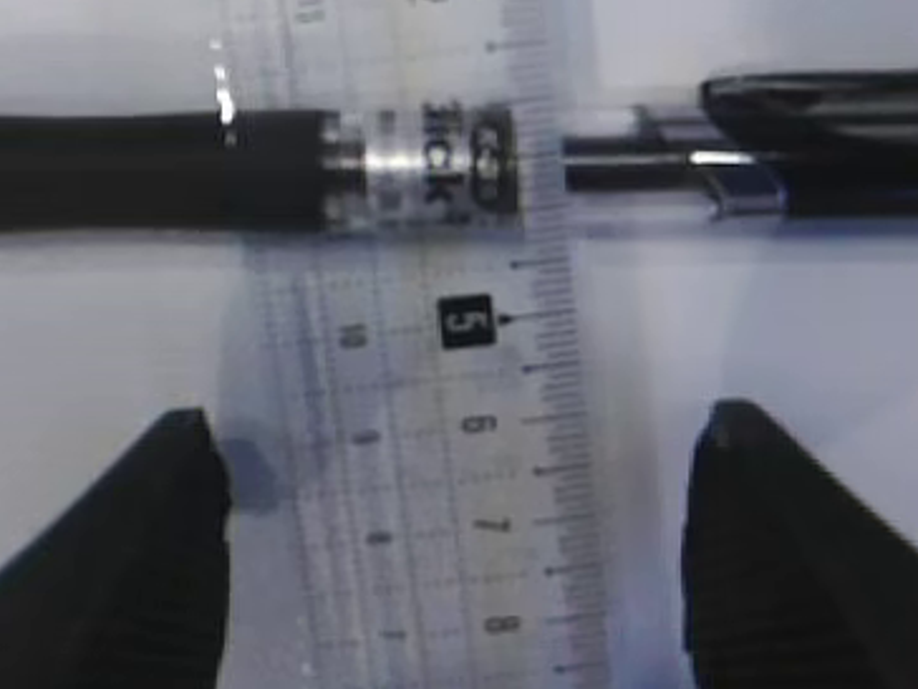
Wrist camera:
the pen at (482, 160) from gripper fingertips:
2.9 centimetres
